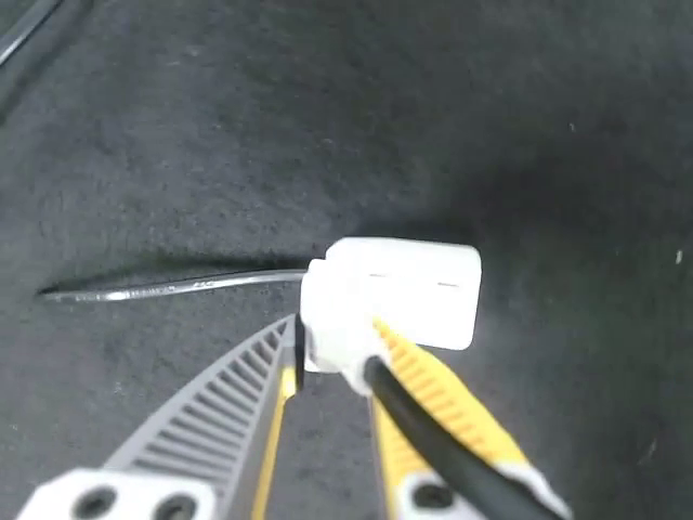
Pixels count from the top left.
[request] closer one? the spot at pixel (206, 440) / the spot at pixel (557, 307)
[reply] Pretty sure it's the spot at pixel (206, 440).
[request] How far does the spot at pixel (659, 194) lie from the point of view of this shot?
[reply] Close to 15.6 centimetres.
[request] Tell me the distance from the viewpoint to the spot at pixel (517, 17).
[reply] 15.3 centimetres, roughly.
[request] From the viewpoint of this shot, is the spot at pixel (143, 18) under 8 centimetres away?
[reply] No.
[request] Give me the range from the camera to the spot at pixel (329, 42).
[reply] The depth is 16.5 centimetres.
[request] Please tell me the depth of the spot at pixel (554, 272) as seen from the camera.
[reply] The spot at pixel (554, 272) sits about 16.6 centimetres away.
